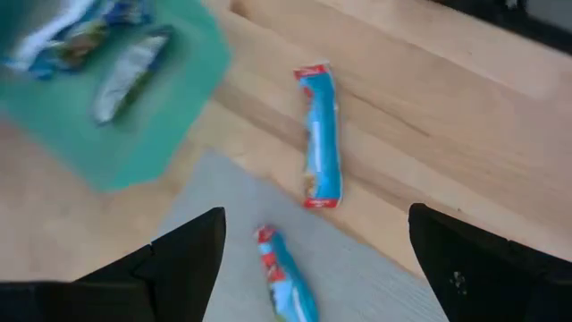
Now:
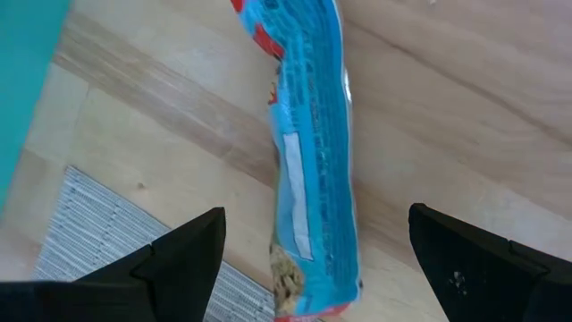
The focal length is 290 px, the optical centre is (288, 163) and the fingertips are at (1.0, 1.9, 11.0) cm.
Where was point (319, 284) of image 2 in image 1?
[324, 184]
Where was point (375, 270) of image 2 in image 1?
[350, 193]
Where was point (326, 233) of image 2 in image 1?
[328, 163]
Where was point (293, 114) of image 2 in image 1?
[316, 115]
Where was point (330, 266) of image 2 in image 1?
[329, 178]
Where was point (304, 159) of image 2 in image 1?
[320, 131]
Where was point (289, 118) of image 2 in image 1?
[315, 116]
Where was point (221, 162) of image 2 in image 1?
[281, 142]
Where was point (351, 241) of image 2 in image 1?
[338, 170]
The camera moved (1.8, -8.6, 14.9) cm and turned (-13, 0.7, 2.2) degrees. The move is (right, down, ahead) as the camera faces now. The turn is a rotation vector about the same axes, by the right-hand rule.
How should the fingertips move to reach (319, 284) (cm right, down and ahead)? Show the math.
In image 1: (324, 184)
Lens distortion: small
Without the rotation = (324, 184) rotated by (13, -0.7, -2.2) degrees = (320, 116)
Shift in y = 116 − 284 = -168 px
Pixels from centre = 116 − 163 = -47 px
Depth = (focal length × move down − pixels from centre × move ahead) ÷ shift = (290 × (-8.6) − (-47) × 14.9) ÷ (-168) = (-2494 − (-700.3)) ÷ (-168) = -1793.7 ÷ (-168) = 10.7 cm
Right of the camera = (x − centre x) × depth ÷ focal length = (319 − 288) × 10.7 ÷ 290 = 1.1 cm
Down from the camera = (y − centre y) × depth ÷ focal length = (284 − 163) × 10.7 ÷ 290 = 4.5 cm
From the fingertips = (right, down, depth) − fingertips = (1.1, 4.5, 10.7) − (1.0, 1.9, 11.0) = (0.1, 2.6, -0.3) cm
Between the fingers? no
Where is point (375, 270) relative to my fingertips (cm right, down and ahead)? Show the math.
In image 1: (350, 193)
Lens distortion: small
Without the rotation = (350, 193) rotated by (13, -0.7, -2.2) degrees = (346, 125)
Shift in y = 125 − 270 = -145 px
Pixels from centre = 125 − 163 = -38 px
Depth = (focal length × move down − pixels from centre × move ahead) ÷ shift = (290 × (-8.6) − (-38) × 14.9) ÷ (-145) = (-2494 − (-566.2)) ÷ (-145) = -1927.8 ÷ (-145) = 13.3 cm
Right of the camera = (x − centre x) × depth ÷ focal length = (375 − 288) × 13.3 ÷ 290 = 4.0 cm
Down from the camera = (y − centre y) × depth ÷ focal length = (270 − 163) × 13.3 ÷ 290 = 4.9 cm
From the fingertips = (right, down, depth) − fingertips = (4.0, 4.9, 13.3) − (1.0, 1.9, 11.0) = (3.0, 3.0, 2.3) cm
Between the fingers? no
